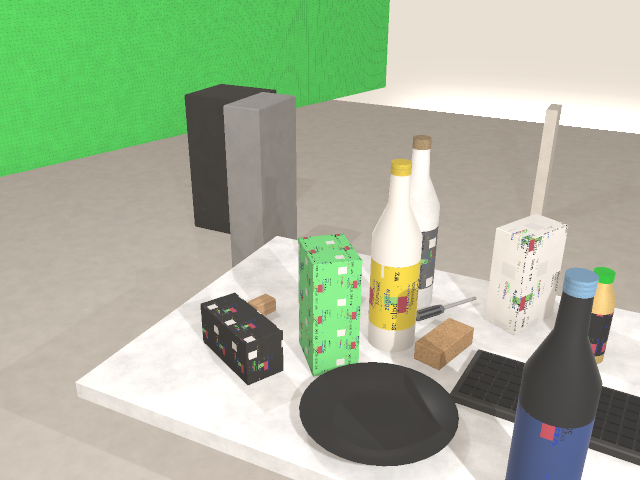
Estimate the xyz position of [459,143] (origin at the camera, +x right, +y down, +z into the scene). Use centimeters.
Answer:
(97.8, -67.6, 451.9)

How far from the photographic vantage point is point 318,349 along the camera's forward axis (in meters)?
0.941

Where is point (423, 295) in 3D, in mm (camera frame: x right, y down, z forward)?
(182, 97, 1131)

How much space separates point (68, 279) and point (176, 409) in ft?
6.356

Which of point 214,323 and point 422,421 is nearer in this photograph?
point 422,421

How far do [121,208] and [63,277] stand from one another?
772mm

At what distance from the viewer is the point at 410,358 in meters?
1.003

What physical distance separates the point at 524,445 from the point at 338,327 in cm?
33.4

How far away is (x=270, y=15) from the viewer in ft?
16.363

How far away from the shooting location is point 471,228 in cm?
314.5

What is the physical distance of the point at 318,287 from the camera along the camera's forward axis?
89.9cm

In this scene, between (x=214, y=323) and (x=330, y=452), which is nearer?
(x=330, y=452)

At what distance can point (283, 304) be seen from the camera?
115.2 centimetres

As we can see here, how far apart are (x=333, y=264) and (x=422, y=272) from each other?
0.892 feet

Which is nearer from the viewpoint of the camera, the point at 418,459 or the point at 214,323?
the point at 418,459

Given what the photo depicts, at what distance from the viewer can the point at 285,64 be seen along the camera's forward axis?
525.2 cm

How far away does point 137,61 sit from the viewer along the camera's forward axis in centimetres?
425.4
